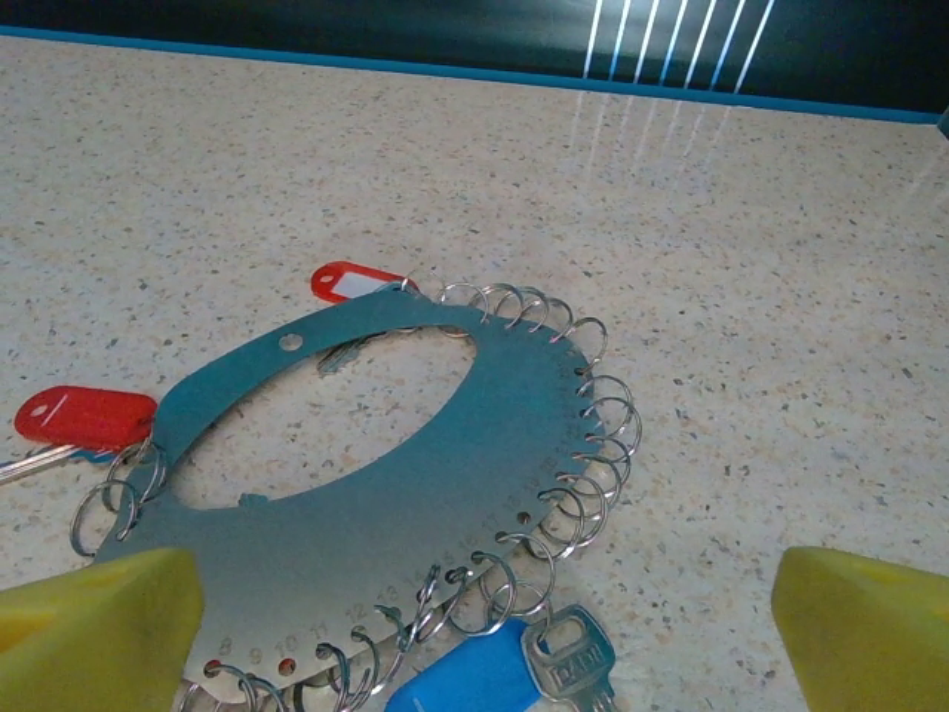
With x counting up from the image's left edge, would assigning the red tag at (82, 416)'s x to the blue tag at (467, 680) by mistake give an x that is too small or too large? too small
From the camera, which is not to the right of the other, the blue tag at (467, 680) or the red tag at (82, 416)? the red tag
